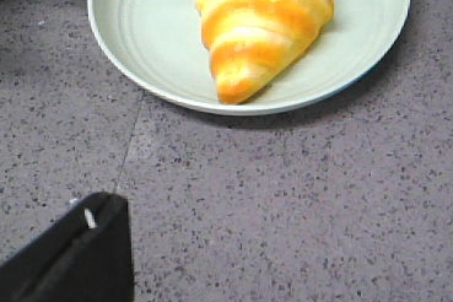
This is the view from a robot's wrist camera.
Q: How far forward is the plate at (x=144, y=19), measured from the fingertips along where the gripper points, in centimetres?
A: About 27.2 cm.
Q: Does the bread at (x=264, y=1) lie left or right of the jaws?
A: Left.
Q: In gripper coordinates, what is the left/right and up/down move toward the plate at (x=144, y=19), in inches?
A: 3.6 in left / 1.4 in down.
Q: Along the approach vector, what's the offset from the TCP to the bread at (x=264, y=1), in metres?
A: About 0.228 m.
